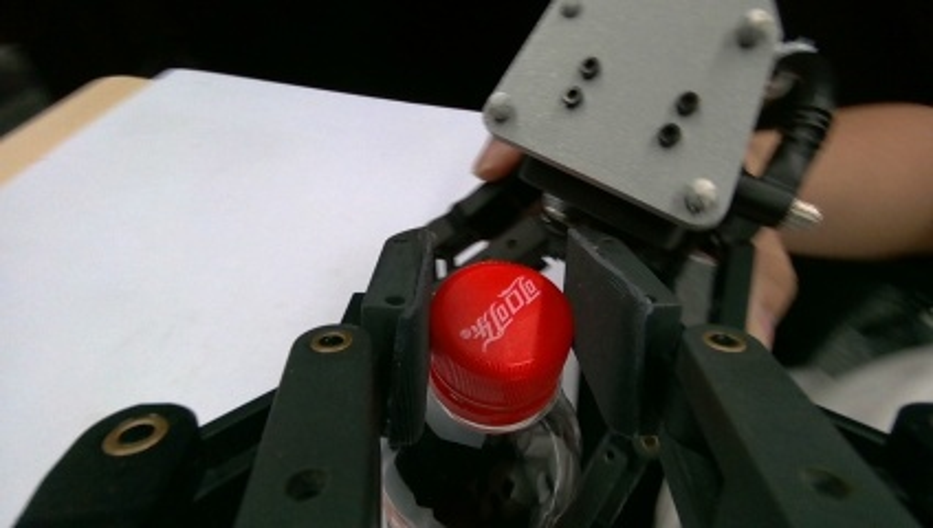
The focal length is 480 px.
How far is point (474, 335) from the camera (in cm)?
10.4
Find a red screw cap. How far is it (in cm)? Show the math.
Pixel: (500, 335)
Opposite edges: (501, 262), (501, 432)
Size in the image = 432 - 262 = 170 px
True size ≈ 3.9 cm
Distance = focal length · true size / size in the image = 480 · 3.9 / 170 = 11.0 cm
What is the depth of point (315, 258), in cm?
36.6
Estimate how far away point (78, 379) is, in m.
0.29
